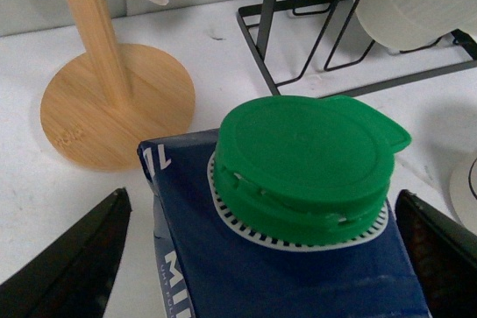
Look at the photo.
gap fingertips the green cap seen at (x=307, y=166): 0.044 m.
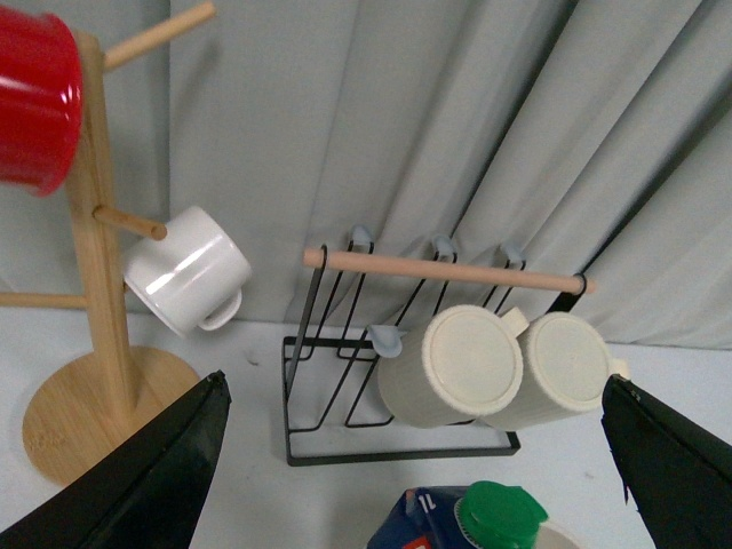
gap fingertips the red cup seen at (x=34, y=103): 0.165 m.
